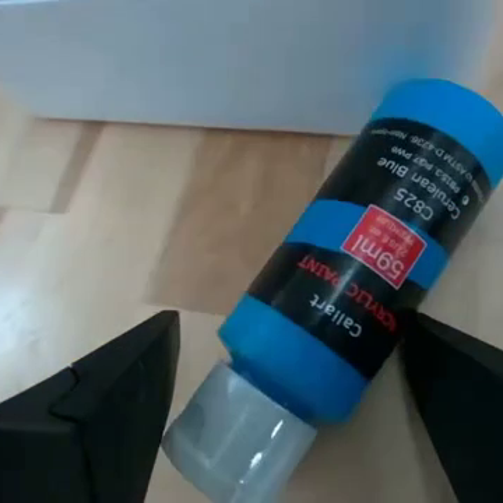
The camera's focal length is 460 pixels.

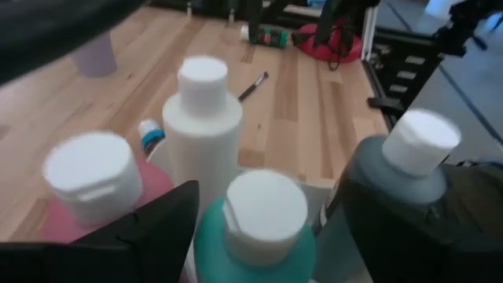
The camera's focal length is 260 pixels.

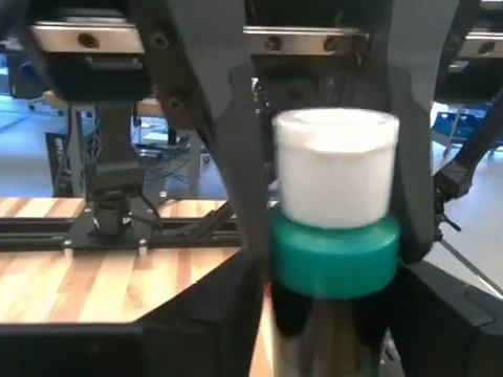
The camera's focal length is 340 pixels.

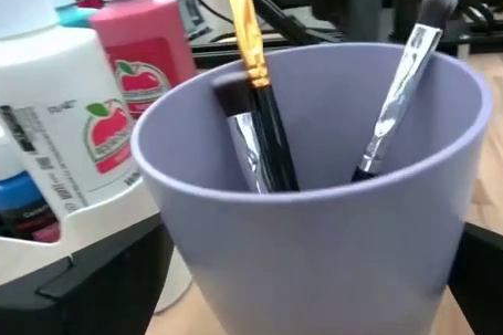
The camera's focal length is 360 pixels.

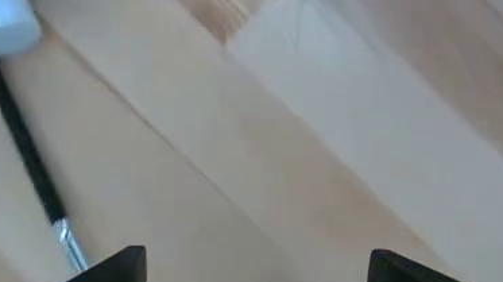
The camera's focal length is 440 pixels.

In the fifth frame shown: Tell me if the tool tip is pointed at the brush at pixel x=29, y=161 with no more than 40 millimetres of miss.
No.
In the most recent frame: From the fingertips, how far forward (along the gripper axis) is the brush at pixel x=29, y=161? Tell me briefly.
About 85 millimetres, forward only.
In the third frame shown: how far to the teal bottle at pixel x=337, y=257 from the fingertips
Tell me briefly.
Roughly 35 millimetres.
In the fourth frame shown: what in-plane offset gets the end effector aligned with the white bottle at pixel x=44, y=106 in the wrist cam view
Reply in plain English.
97 millimetres to the left and 30 millimetres up to line up with the white bottle at pixel x=44, y=106.
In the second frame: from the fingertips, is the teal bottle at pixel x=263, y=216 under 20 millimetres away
No.
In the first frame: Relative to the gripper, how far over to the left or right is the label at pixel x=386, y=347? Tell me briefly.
Just about 17 millimetres to the right.
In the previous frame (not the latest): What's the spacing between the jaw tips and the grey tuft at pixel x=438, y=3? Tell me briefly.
Around 70 millimetres to the grey tuft at pixel x=438, y=3.
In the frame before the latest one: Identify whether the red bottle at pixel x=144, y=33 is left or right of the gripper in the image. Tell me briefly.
Left.
